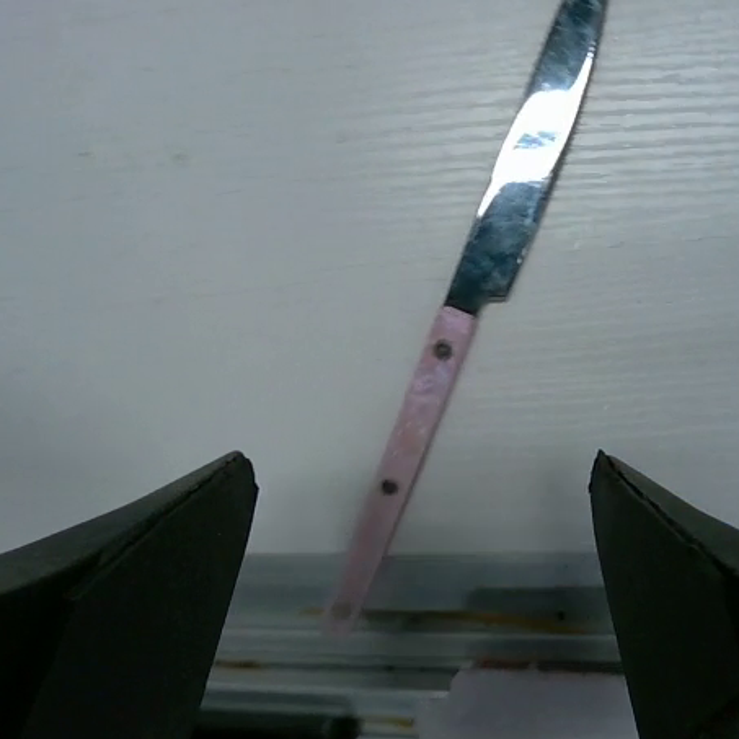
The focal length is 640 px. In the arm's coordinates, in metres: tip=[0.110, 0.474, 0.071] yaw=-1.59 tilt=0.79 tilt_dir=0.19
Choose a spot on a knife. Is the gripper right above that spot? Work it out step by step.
Knife: at (454, 327)
Where the gripper would land: (464, 435)
Offset right in the image: about -0.004 m
Offset up in the image: about 0.034 m
Image right, in the arm's axes = (cos(yaw), sin(yaw)) = (cos(-1.59), sin(-1.59)) = (-0.019, -1.000)
Image up, in the arm's axes = (-sin(yaw), cos(yaw)) = (1.000, -0.019)
Move = offset right * image right + offset up * image up = -0.004 * (-0.019, -1.000) + 0.034 * (1.000, -0.019) = (0.034, 0.003) m
New position = tip + move = (0.110, 0.474) + (0.034, 0.003) = (0.144, 0.477) m
Length of the move = sqrt(0.034^2 + 0.003^2) = 0.034 m
Lined up (within 0.02 m)? 0.034 >= 0.02, so no
